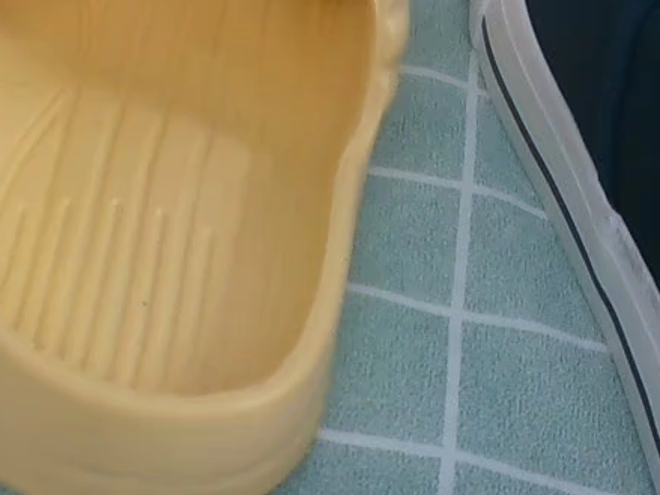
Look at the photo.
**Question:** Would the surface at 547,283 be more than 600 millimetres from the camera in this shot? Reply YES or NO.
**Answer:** NO

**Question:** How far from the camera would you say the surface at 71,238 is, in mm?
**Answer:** about 254 millimetres

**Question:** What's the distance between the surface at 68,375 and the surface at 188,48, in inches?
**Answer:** about 4.6 inches

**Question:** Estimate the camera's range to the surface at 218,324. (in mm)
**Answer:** about 247 millimetres

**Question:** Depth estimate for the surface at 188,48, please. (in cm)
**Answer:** about 30.8 centimetres

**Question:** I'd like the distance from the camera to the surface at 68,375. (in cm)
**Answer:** about 21.0 centimetres

